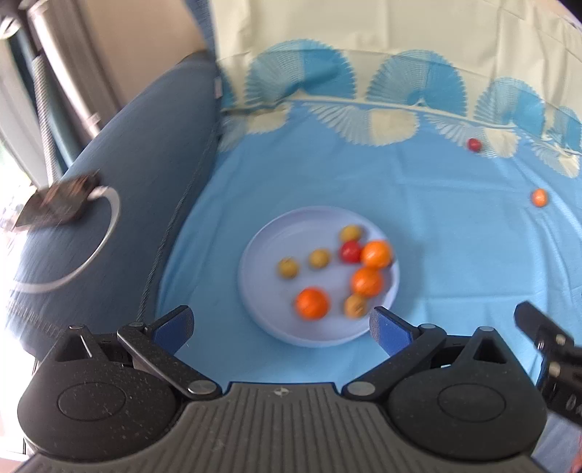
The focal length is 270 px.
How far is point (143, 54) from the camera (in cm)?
66.3
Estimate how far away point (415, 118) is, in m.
0.542
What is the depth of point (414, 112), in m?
0.550
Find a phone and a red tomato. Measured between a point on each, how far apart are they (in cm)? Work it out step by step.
Phone: pixel (59, 204), depth ≈ 24.8 cm
Red tomato: pixel (350, 250), depth ≈ 34.5 cm
Offset in the image plane ≈ 37.0 cm
Depth offset = 34.5 - 24.8 = 9.7 cm
Straight-line distance = sqrt(offset in the image plane^2 + depth offset^2) = sqrt(37.0^2 + 9.7^2) = 38.3 cm
